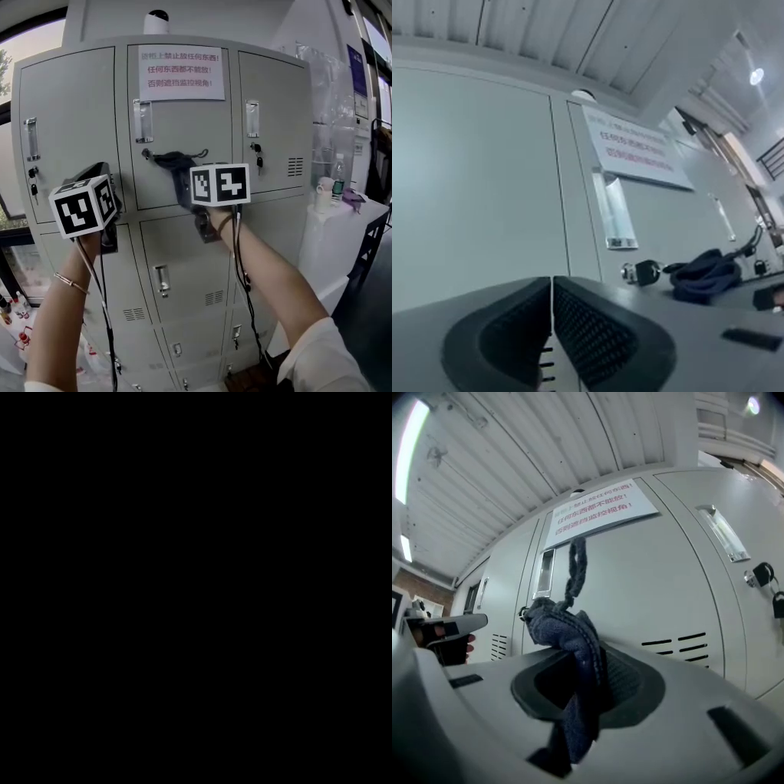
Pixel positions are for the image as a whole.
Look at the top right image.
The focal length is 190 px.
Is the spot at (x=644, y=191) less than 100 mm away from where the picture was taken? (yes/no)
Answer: No.
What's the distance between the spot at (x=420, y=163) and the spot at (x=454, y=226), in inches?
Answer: 2.9
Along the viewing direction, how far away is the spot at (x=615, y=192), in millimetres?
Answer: 239
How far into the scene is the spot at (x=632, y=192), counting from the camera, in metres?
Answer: 0.256
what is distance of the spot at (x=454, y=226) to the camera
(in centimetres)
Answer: 12.7
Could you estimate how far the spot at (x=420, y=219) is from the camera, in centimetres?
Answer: 11.4
